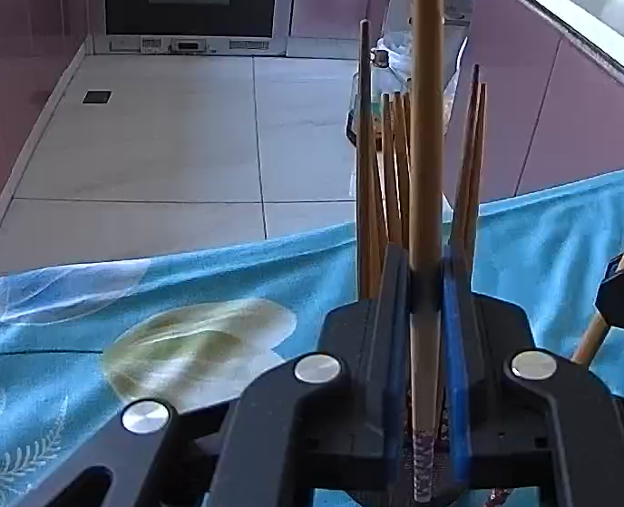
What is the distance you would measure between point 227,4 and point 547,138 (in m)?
1.69

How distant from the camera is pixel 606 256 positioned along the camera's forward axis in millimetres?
450

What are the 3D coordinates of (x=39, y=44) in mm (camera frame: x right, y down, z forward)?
(-952, -628, 1638)

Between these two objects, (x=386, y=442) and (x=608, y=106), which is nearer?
(x=386, y=442)

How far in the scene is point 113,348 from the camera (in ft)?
1.17

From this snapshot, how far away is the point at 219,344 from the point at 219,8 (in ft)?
7.06

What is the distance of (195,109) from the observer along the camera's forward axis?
6.590 ft

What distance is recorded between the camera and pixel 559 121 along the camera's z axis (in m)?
0.93

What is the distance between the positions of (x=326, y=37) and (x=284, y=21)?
0.21 m

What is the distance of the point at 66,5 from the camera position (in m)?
1.84

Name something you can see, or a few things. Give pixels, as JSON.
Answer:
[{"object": "dark round holder", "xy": [415, 506]}]

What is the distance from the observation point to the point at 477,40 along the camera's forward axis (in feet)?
4.09

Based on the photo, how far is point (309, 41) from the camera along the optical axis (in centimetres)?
234.8

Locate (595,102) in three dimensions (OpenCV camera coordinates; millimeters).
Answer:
(460, -233, 802)

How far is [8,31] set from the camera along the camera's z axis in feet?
4.44

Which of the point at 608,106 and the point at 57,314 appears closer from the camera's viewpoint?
the point at 57,314

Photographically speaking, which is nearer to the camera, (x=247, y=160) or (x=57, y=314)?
(x=57, y=314)

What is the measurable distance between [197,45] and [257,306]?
217.3cm
